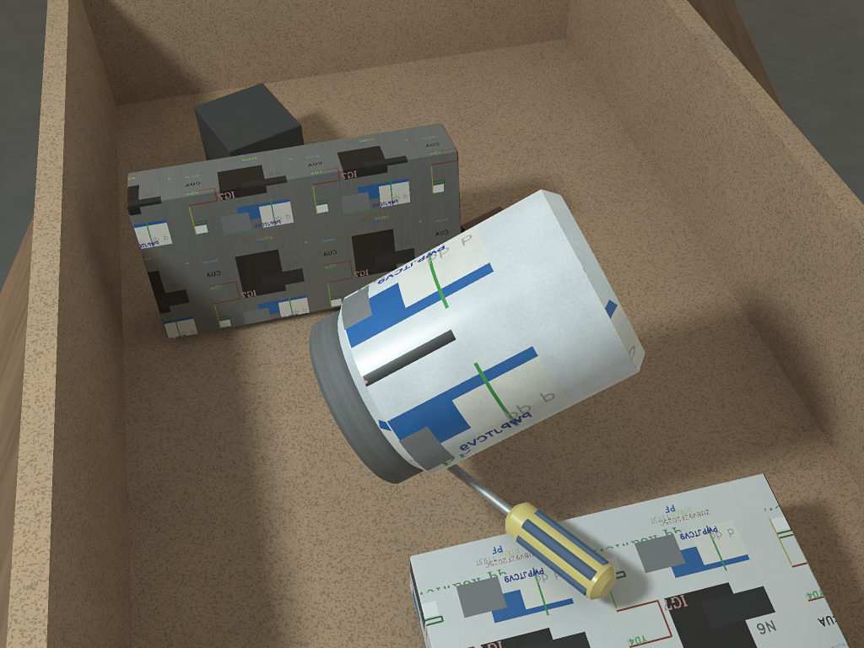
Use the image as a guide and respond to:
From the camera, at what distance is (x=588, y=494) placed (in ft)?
1.565

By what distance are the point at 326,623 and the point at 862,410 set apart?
0.942 ft

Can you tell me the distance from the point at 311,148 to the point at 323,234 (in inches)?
1.97

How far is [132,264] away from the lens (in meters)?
0.597

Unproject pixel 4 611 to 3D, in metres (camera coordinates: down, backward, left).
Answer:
(0.139, -0.442, 0.207)

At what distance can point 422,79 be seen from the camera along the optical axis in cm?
73.4

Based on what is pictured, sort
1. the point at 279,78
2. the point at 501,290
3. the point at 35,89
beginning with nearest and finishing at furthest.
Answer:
the point at 501,290
the point at 279,78
the point at 35,89

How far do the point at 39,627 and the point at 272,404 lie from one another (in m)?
0.220

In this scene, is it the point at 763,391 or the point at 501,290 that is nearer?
the point at 501,290

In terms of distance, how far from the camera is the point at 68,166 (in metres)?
0.494

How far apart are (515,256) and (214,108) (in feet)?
1.115

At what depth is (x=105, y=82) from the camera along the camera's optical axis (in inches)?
27.07

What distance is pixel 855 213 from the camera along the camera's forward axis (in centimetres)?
44.6

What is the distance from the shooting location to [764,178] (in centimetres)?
51.0

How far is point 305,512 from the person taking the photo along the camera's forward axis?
47.2cm

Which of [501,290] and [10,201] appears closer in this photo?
[501,290]

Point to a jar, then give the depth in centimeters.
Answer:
(472, 342), 35.7 centimeters

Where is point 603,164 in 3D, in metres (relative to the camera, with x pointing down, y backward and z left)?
(-0.115, -0.659, -0.124)
